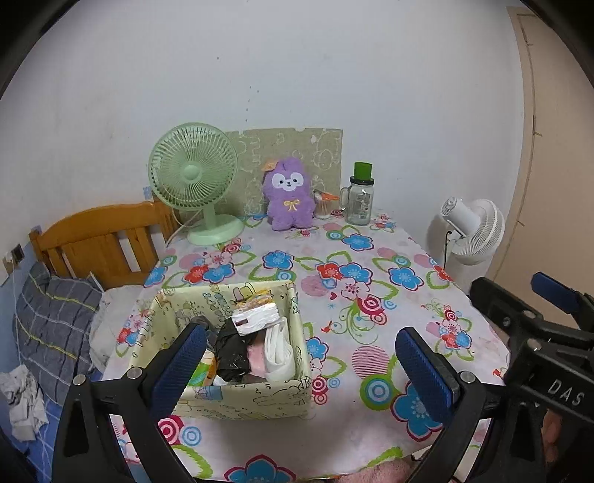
Input: To centre the white floor fan at [472, 230] in a zoomed-in view, which direction should the view window pan, left or right?
Output: right
Input: Suppose a coordinate system puts the green desk fan at [193, 178] at a lower x than the green lid. Toward which image side, left or right, does x increase?
Output: right
Input: The arm nudges the purple plush toy directly toward the white floor fan at [472, 230]. In which image direction does the purple plush toy move, right or left?
Output: right
Input: If a plate must go to the right of both the silver-white packet at [256, 316] and the green lid in the image, which one must it go beside, the silver-white packet at [256, 316] or the green lid?
Output: the green lid
Input: Towing the silver-white packet at [256, 316] and the purple plush toy away from the lens together, is the silver-white packet at [256, 316] the trailing one?
Output: yes
Input: If they were exactly equal in size, which would fill less of the frame: the silver-white packet at [256, 316] or the purple plush toy?
Output: the purple plush toy
